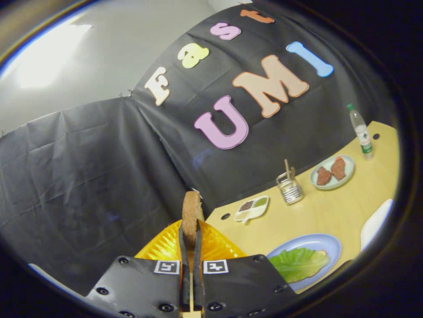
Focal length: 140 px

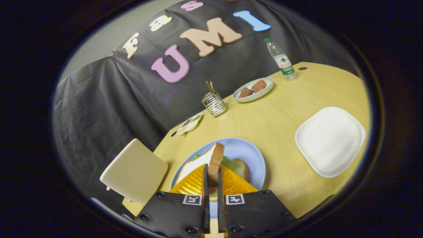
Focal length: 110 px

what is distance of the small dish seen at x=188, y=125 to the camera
Maybe 55.6 cm.
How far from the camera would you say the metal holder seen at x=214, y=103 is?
Its depth is about 47.1 cm.
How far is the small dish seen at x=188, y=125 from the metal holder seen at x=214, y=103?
Looks like 19.3 cm.
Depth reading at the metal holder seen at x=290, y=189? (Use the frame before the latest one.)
Its depth is about 46.8 cm.
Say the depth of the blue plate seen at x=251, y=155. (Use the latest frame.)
It's roughly 17.4 cm from the lens.
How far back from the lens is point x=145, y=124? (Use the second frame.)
About 87.9 cm.
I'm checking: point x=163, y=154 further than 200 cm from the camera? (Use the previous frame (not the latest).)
no
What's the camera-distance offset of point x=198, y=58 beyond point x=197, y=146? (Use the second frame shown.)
Estimated 31.0 cm.
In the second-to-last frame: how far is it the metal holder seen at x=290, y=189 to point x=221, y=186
~57.6 cm
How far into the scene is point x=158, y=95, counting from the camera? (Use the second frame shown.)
It's about 85.3 cm away.
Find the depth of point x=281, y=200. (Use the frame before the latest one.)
Looks like 54.0 cm.
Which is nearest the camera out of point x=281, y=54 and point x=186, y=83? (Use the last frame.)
That would be point x=281, y=54.
